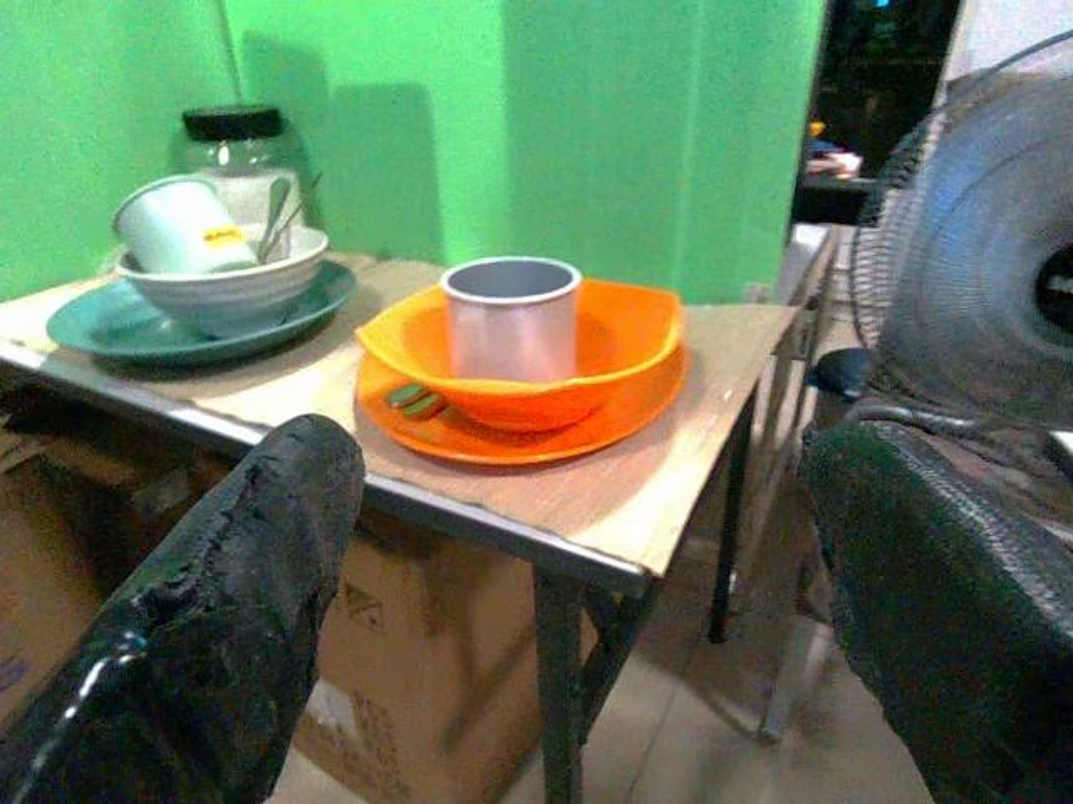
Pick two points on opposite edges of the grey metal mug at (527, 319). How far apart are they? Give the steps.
Actual size ≈ 7.3 cm
Edge pixels: (448, 319), (575, 319)
Size in pixels = 575 - 448 = 127 px
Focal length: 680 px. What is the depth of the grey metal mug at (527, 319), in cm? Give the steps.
Depth = focal length × actual size / size in pixels = 680 × 7.3 / 127 = 39.1 cm
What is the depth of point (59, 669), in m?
0.057
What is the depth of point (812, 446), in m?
0.102
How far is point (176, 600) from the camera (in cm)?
6.2
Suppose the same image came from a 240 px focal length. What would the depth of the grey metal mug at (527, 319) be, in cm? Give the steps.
Depth = focal length × actual size / size in pixels = 240 × 7.3 / 127 = 13.8 cm
